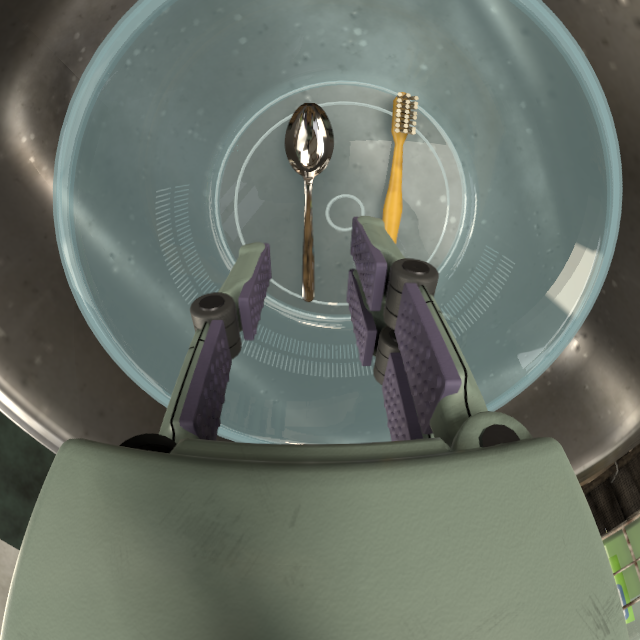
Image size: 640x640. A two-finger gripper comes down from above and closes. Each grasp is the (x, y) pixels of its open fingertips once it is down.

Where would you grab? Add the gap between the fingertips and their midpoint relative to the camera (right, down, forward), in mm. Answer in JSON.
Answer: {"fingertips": [[286, 211], [328, 209]], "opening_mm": 27, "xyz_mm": [-8, -71, 194]}

